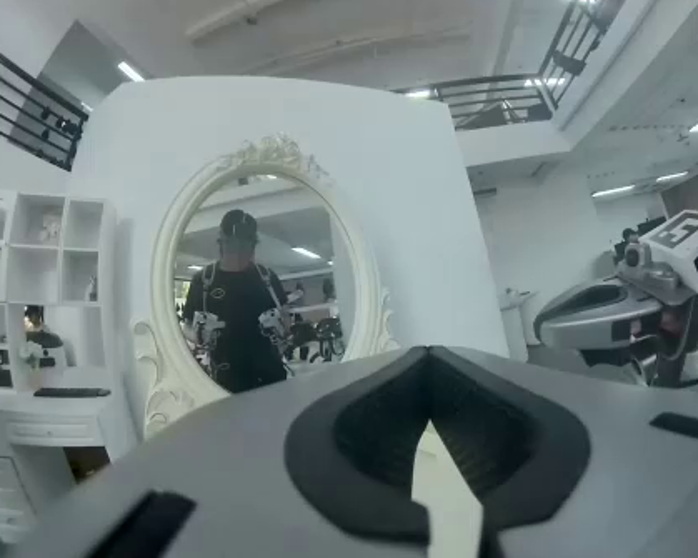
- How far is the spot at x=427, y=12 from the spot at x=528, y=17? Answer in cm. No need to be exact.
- 165 cm
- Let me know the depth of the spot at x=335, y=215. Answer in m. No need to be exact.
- 0.74 m
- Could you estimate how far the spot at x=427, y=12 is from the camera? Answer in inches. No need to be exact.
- 97 in
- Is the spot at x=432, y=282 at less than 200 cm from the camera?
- yes
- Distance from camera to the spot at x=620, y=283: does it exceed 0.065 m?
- yes
